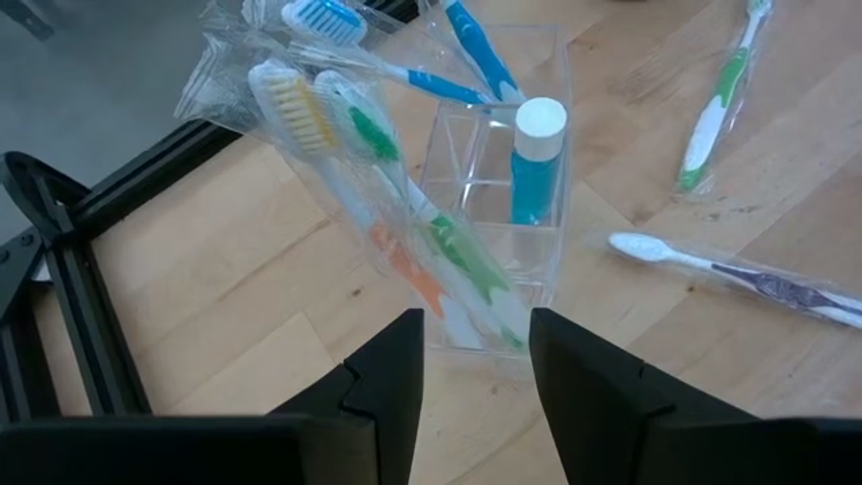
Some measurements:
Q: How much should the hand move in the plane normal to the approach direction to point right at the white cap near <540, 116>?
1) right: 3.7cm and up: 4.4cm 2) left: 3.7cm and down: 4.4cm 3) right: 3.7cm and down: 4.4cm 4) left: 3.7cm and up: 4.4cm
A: 1
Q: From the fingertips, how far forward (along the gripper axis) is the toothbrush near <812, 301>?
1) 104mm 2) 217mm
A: 1
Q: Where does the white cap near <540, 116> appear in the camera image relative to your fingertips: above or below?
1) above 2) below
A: 1
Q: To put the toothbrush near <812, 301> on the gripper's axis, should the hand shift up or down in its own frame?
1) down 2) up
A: 1
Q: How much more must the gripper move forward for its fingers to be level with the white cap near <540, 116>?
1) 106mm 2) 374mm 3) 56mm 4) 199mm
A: 1
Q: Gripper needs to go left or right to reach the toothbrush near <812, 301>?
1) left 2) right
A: 2
